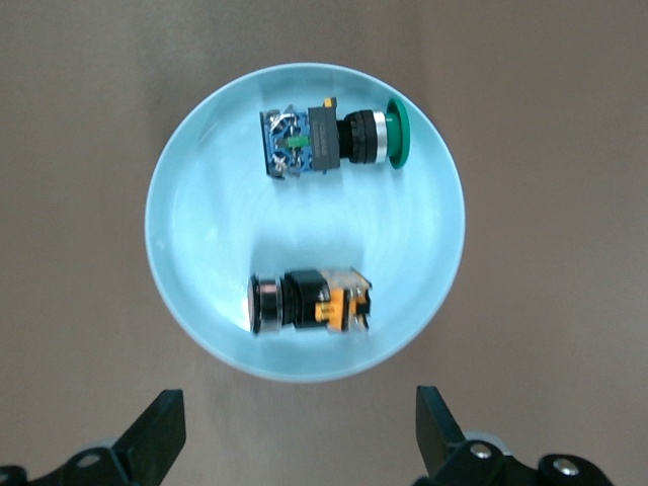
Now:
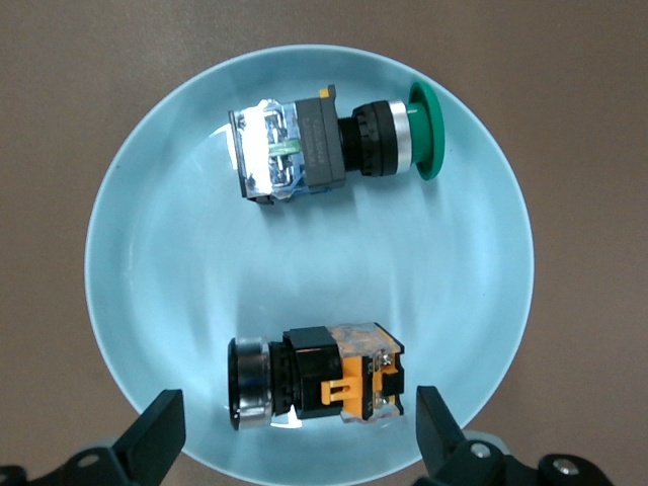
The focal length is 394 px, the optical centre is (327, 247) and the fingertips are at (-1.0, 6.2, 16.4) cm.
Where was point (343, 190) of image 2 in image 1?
[335, 172]
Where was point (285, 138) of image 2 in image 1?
[298, 134]
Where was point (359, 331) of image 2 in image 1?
[340, 273]
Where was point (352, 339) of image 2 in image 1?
[336, 278]
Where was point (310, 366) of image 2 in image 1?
[309, 294]
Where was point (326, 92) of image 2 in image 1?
[329, 102]
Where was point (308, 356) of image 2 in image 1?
[307, 288]
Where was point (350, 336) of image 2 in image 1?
[335, 276]
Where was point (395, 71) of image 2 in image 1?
[378, 86]
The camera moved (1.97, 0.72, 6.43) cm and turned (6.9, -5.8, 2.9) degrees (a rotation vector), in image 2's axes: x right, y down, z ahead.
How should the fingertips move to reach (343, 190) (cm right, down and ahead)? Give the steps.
In image 1: (335, 172)
Lens distortion: small
Without the rotation = (335, 172) rotated by (-6.9, 5.8, -2.9) degrees = (372, 219)
Disparity in x = 372 - 343 = 29 px
Pixels from centre = 372 - 327 = 45 px
Depth = (focal length * move right - pixels from centre * move ahead) / disparity = (394 * 1.97 - 45 * 6.43) / 29 = (776.18 - 289.35) / 29 = 486.83 / 29 = 16.8 cm
Right of the camera = (x - centre x) * depth / focal length = (343 - 327) * 16.8 / 394 = 0.7 cm
Down from the camera = (y - centre y) * depth / focal length = (190 - 247) * 16.8 / 394 = -2.4 cm
From the fingertips = (right, down, depth) - fingertips = (0.7, -2.4, 16.8) - (-1.0, 6.2, 16.4) = (1.7, -8.6, 0.4) cm
Between the fingers? no
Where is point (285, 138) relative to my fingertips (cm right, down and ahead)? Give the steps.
In image 1: (298, 134)
Lens distortion: small
Without the rotation = (298, 134) rotated by (-6.9, 5.8, -2.9) degrees = (334, 185)
Disparity in x = 334 - 285 = 49 px
Pixels from centre = 334 - 327 = 7 px
Depth = (focal length * move right - pixels from centre * move ahead) / disparity = (394 * 1.97 - 7 * 6.43) / 49 = (776.18 - 45.01) / 49 = 731.17 / 49 = 14.9 cm
Right of the camera = (x - centre x) * depth / focal length = (285 - 327) * 14.9 / 394 = -1.6 cm
Down from the camera = (y - centre y) * depth / focal length = (138 - 247) * 14.9 / 394 = -4.1 cm
From the fingertips = (right, down, depth) - fingertips = (-1.6, -4.1, 14.9) - (-1.0, 6.2, 16.4) = (-0.6, -10.3, -1.5) cm
Between the fingers? no
